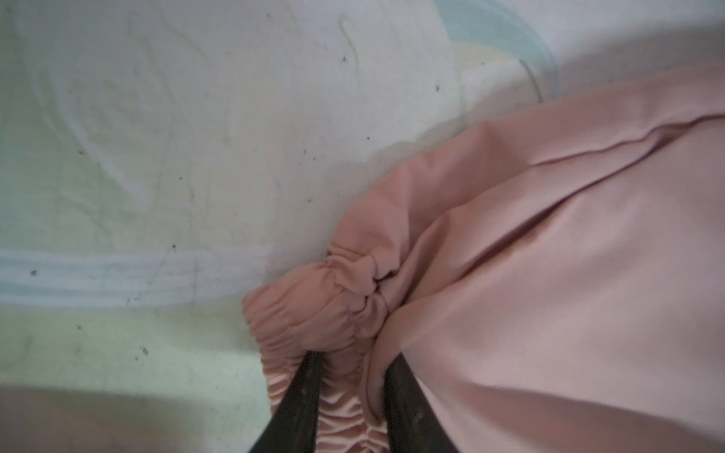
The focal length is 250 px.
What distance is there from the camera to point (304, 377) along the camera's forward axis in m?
0.08

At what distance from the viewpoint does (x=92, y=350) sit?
3.68 inches

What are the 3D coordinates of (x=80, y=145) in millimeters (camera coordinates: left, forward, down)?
(91, 85, -23)

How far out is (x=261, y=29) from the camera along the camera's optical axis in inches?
3.39

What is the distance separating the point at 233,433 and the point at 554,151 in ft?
0.53

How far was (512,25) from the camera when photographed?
9.5cm

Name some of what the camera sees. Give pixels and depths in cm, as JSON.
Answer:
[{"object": "gathered waistband", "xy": [306, 317], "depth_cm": 8.9}]

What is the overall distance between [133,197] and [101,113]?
2.7cm

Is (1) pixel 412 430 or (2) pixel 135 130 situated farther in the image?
(2) pixel 135 130

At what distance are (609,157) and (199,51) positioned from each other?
145mm

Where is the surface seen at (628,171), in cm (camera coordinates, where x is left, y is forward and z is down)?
(-9.6, 8.9, -1.6)

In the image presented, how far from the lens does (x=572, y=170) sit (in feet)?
0.29

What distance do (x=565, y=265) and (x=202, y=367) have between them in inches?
5.41

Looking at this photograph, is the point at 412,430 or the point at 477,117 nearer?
the point at 412,430

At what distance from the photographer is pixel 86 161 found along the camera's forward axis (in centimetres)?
8.6

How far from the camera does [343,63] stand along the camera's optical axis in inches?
3.56

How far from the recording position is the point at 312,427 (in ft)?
0.25
